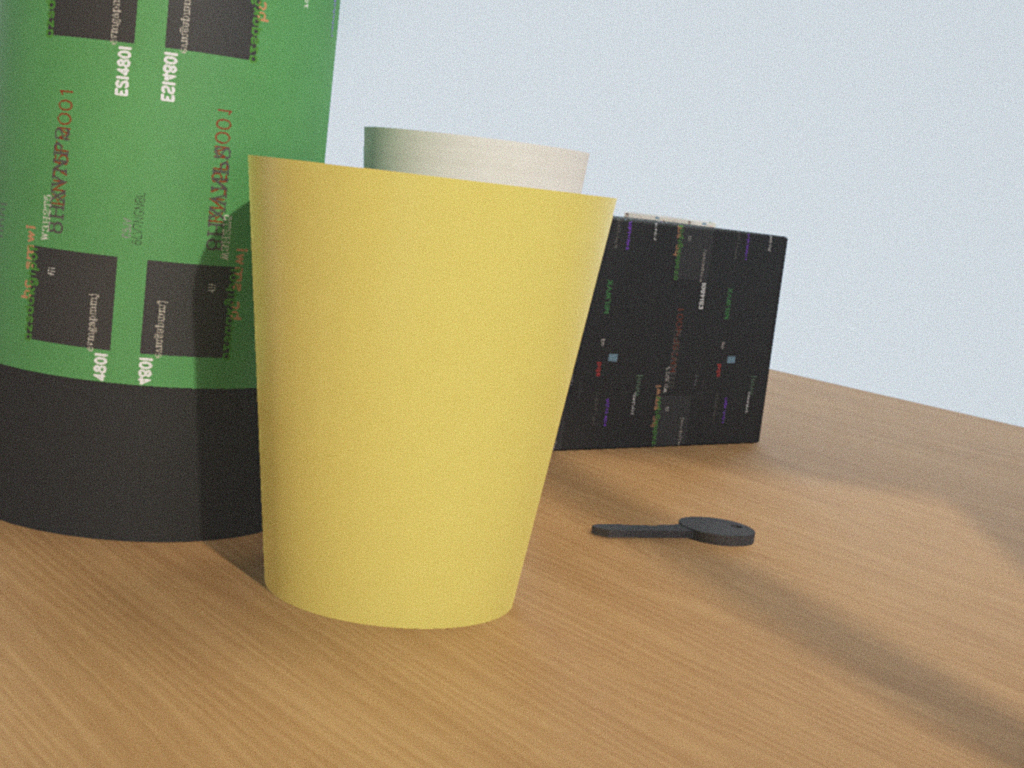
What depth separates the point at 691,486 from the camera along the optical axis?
0.515m

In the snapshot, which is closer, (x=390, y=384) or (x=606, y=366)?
(x=390, y=384)

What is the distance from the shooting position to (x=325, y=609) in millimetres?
316

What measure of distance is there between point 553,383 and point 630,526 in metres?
0.120

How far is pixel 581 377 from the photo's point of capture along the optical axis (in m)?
0.554

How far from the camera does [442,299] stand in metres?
0.295

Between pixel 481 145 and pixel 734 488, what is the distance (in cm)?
18.5

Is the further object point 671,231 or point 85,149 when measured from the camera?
point 671,231

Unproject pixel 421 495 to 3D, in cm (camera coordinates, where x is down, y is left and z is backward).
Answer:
(2.4, 2.0, -30.6)

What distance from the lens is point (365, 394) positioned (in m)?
0.301

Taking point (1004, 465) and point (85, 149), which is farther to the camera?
point (1004, 465)

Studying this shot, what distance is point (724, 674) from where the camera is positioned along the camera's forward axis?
0.309 metres

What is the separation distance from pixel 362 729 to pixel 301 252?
0.336ft

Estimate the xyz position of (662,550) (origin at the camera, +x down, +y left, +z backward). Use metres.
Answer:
(0.049, -0.044, -0.414)

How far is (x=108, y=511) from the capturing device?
13.99 inches

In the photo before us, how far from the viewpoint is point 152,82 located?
341mm

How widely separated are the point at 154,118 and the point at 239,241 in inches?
1.43
